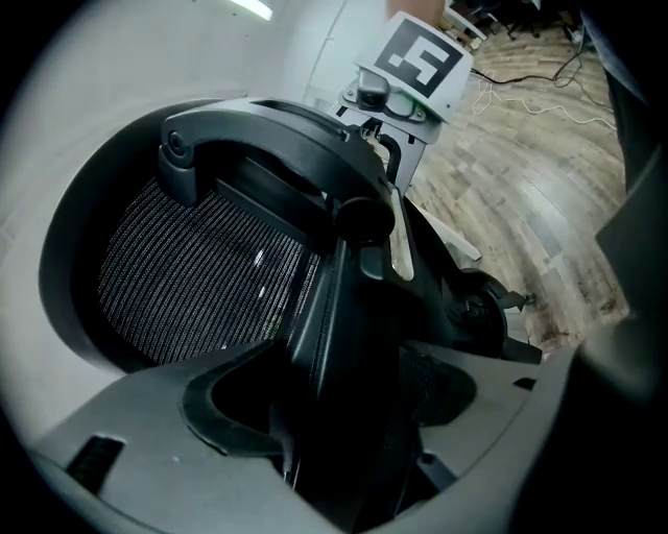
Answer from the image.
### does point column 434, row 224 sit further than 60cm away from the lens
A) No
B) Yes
B

